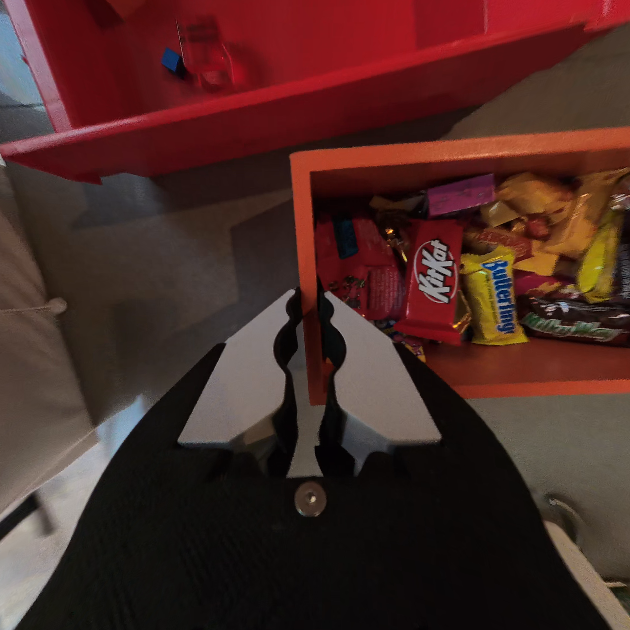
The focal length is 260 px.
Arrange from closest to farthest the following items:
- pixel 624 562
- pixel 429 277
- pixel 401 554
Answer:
pixel 401 554
pixel 429 277
pixel 624 562

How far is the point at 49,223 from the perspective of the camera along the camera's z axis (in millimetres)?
219

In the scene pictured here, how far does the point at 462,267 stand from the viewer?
0.563 ft

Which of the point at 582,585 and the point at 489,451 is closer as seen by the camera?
the point at 489,451

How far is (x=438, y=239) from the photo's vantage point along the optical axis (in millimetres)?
165

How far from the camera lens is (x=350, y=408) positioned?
7.2cm

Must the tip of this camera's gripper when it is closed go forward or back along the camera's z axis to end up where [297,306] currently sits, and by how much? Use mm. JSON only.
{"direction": "back", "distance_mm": 26}

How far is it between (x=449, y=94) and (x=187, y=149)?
0.501 feet

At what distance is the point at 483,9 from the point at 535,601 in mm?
295

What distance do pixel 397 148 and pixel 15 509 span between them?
8.669ft

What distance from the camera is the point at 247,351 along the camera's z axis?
0.09 m

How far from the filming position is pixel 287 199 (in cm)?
21.3

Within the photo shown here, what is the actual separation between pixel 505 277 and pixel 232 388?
6.95 inches

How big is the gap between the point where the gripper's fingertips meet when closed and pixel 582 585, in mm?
339

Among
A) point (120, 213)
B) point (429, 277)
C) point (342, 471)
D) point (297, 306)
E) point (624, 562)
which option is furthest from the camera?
point (624, 562)

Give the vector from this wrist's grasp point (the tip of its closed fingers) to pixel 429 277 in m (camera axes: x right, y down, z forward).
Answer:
(0.072, -0.010, 0.010)

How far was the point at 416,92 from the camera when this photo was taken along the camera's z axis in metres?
0.14

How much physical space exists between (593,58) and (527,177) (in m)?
0.14

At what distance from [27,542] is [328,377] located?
2929mm

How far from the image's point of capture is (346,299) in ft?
0.56

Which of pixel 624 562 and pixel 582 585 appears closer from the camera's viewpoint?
pixel 582 585

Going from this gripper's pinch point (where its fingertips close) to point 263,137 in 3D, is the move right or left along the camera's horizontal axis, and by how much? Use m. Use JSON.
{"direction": "left", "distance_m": 0.030}

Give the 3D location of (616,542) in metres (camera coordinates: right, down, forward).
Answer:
(0.342, 0.258, 0.301)

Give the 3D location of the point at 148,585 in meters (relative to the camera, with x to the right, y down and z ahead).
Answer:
(-0.026, 0.041, 0.040)

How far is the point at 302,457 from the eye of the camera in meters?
0.28

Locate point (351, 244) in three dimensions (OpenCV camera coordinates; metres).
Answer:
(0.025, -0.048, 0.179)
